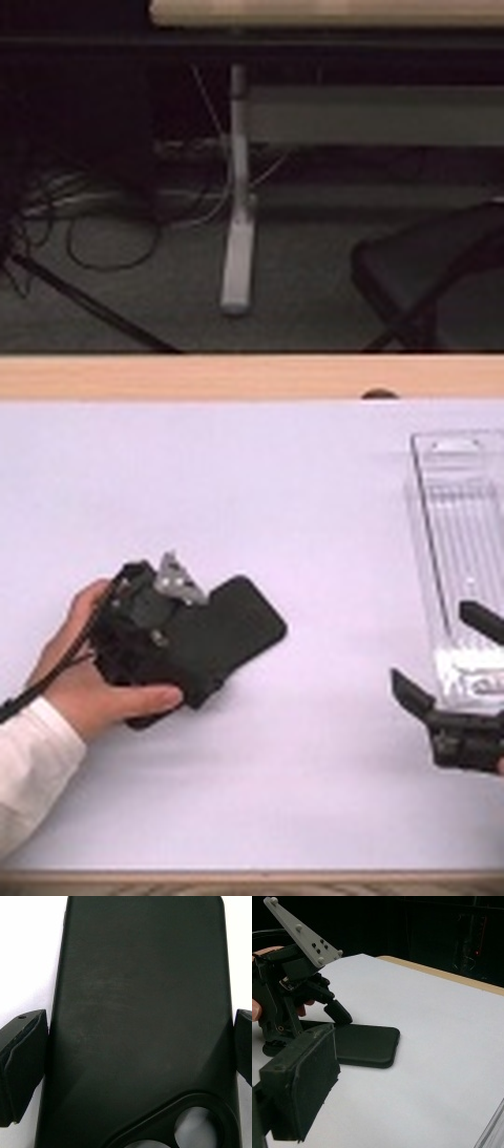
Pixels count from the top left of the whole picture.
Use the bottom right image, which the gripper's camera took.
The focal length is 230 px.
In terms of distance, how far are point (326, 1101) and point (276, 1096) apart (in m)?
0.178

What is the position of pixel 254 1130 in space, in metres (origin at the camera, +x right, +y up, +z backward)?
(-0.024, -0.021, -0.047)

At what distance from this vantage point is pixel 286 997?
261 millimetres

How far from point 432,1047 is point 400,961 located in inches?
18.38

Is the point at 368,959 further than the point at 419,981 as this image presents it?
Yes

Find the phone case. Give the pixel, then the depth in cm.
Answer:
[367, 1046], 28.8 cm

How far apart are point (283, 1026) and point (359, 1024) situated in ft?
0.430

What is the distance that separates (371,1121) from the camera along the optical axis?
20.9 centimetres

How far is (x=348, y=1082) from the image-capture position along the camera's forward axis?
252 mm

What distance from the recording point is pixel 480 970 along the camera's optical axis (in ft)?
6.597

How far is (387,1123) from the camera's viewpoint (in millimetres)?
206

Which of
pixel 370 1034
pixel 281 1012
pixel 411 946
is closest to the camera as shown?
pixel 281 1012

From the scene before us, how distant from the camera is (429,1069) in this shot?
0.260 m

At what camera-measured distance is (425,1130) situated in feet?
0.642

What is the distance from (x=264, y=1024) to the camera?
0.247 meters

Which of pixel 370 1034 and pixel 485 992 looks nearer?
pixel 370 1034

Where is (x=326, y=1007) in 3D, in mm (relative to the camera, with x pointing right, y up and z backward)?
(-72, 20, -331)

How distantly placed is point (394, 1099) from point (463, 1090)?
2.88 inches
